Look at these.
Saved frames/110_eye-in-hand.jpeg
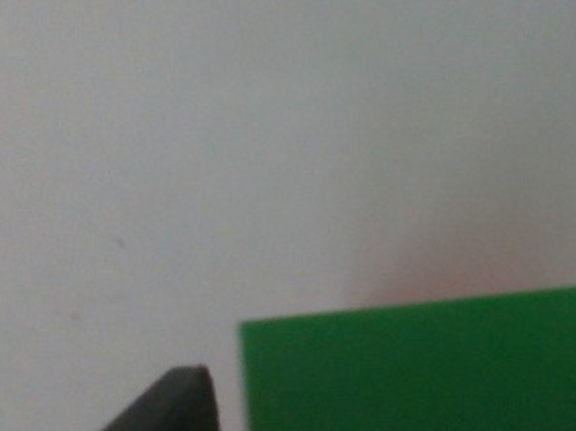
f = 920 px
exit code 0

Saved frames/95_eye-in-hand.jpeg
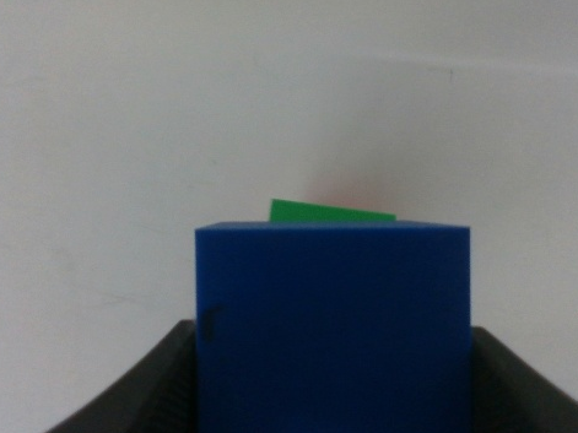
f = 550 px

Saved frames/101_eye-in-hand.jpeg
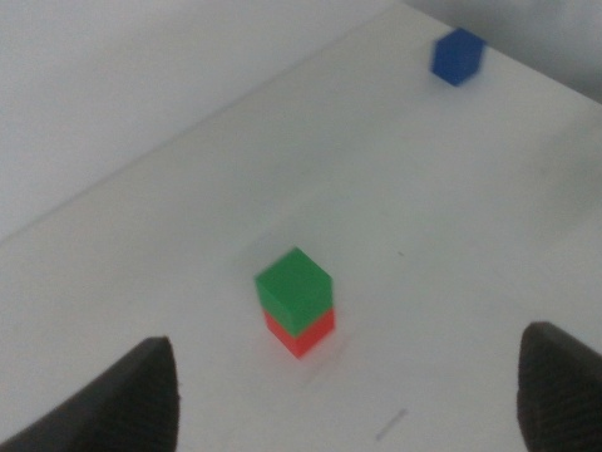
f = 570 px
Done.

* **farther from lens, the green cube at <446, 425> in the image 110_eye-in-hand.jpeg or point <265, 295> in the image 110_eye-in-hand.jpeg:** point <265, 295> in the image 110_eye-in-hand.jpeg
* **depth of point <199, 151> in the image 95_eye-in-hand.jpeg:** 31.6 centimeters
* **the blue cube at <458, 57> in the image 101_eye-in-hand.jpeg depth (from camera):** 75.0 centimeters
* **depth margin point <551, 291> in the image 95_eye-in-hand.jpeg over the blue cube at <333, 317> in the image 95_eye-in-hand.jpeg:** 19.8 centimeters
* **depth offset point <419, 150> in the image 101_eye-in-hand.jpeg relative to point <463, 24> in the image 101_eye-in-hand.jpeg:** -35.6 centimeters
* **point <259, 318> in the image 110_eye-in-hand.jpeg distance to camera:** 21.5 centimeters
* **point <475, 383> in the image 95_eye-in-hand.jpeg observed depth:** 10.2 centimeters
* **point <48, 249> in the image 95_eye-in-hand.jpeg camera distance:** 31.2 centimeters
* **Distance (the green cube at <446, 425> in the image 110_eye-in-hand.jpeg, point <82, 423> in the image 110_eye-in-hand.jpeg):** 12.0 centimeters
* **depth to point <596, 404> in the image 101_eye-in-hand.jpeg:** 8.5 centimeters
